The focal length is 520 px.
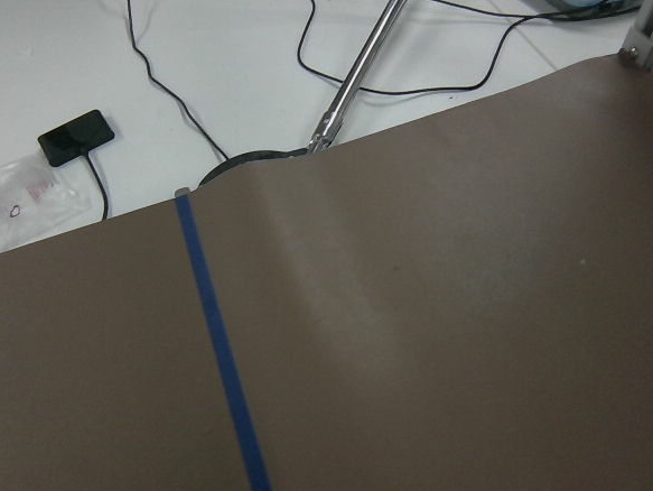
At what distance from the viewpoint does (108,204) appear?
52.3 cm

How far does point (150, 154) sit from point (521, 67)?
1.374 feet

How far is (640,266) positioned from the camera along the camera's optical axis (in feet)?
1.048

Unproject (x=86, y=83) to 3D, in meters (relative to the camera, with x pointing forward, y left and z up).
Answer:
(0.628, 0.291, 0.197)

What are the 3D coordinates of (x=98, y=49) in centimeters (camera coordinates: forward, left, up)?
(66.2, 29.3, 25.0)

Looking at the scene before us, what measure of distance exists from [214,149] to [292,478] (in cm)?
37.2

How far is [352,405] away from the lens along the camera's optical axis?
0.290 m

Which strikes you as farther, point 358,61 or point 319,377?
point 358,61

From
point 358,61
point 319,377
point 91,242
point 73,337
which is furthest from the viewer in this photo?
point 358,61

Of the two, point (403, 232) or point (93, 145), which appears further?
point (93, 145)

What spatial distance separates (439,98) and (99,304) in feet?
1.332

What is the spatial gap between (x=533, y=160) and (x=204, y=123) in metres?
0.357

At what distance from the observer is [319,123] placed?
1.733 ft

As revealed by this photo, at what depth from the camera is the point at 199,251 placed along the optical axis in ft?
1.160

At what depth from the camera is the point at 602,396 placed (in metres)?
0.281

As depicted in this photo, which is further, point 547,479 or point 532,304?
point 532,304

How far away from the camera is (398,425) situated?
0.925ft

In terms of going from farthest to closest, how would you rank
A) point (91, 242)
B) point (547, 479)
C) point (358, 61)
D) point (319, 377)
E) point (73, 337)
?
point (358, 61) → point (91, 242) → point (73, 337) → point (319, 377) → point (547, 479)

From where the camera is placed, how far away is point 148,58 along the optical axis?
0.644 m

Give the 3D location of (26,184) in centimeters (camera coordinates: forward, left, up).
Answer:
(54.0, 31.4, 6.4)

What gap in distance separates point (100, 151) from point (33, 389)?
1.051 feet

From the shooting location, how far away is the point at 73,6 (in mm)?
722

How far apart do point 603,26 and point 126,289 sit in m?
0.592
